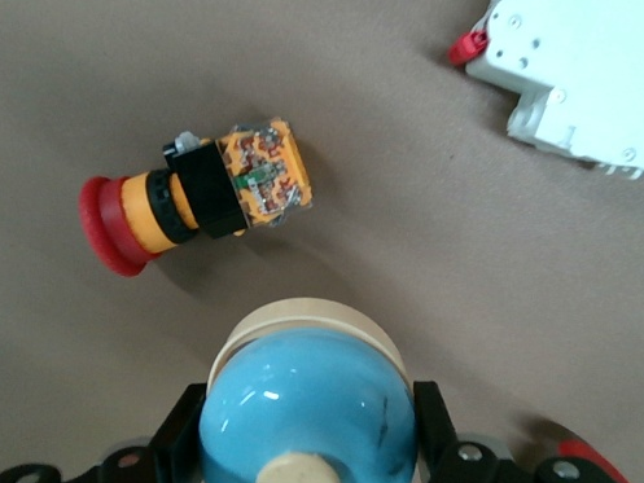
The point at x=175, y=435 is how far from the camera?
~128 mm
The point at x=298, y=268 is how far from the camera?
~204 mm
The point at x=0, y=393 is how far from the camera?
~230 mm
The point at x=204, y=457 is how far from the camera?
~133 mm
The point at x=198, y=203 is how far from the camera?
~172 mm
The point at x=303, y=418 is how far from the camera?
~122 mm
